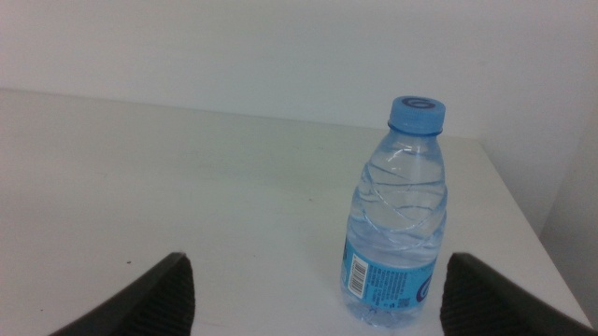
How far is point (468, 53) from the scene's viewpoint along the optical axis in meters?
0.586

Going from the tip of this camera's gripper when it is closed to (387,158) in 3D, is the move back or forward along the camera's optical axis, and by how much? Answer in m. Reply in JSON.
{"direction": "forward", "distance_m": 0.136}

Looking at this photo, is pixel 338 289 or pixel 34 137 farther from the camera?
pixel 34 137

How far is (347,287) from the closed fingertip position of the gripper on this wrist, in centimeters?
19.4

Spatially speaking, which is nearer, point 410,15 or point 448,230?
point 448,230

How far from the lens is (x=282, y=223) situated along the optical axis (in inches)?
16.26

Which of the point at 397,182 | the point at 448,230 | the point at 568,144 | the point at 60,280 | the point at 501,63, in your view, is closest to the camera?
the point at 397,182

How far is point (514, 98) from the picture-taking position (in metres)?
0.607

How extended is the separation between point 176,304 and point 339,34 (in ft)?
1.772

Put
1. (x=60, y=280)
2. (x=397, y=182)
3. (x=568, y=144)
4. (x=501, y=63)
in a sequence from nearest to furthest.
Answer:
(x=397, y=182)
(x=60, y=280)
(x=501, y=63)
(x=568, y=144)

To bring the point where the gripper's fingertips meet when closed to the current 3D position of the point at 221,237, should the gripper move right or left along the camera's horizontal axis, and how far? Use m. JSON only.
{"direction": "left", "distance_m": 0.072}

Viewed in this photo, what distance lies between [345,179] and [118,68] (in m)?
0.386

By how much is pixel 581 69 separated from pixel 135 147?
1.995 ft

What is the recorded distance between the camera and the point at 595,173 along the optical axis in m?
0.578

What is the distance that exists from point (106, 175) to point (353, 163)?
29.3 centimetres

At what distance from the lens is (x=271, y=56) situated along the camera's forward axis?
1.999ft

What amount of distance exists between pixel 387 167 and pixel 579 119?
50.8 centimetres

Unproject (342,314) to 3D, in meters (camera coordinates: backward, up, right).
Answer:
(-0.315, -0.107, 0.037)

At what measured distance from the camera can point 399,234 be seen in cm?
26.3

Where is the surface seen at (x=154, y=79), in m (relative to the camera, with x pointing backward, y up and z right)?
(-0.640, 0.137, -0.209)

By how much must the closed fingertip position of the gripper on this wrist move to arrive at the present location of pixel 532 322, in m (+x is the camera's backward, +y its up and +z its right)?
(0.039, 0.003, 0.038)

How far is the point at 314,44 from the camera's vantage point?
0.597m

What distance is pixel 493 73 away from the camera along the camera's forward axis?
0.594m

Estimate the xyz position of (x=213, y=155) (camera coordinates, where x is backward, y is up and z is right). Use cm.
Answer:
(-53.4, 1.9, -10.0)

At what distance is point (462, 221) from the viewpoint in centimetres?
43.9

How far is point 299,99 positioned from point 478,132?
273 mm

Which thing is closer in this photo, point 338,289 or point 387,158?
point 387,158
